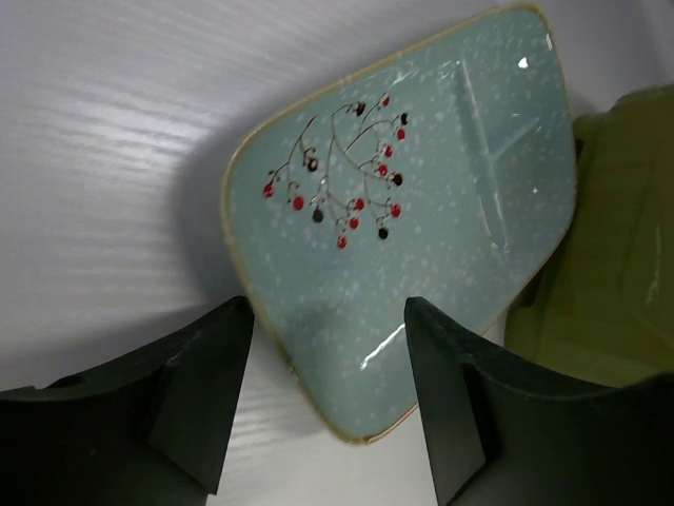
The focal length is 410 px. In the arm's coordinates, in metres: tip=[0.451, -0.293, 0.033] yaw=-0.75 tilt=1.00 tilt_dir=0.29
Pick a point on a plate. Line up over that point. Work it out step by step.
Plate: at (412, 220)
Spot straight below the gripper: (312, 301)
Gap right in the picture ≈ 0.054 m
Gap up in the picture ≈ 0.030 m
Picture right, in the arm's axes = (cos(yaw), sin(yaw)) = (cos(-0.75), sin(-0.75)) = (0.732, -0.682)
Picture up, in the arm's axes = (-sin(yaw), cos(yaw)) = (0.682, 0.732)
Move = gap right × picture right + gap up × picture up = 0.054 × (0.732, -0.682) + 0.030 × (0.682, 0.732) = (0.060, -0.015) m
Target = tip + move = (0.451, -0.293) + (0.060, -0.015) = (0.511, -0.308) m
Distance to move = √(0.060² + (-0.015)²) = 0.062 m
Lined up already (within 0.02 m)? 0.062 ≥ 0.02, so no
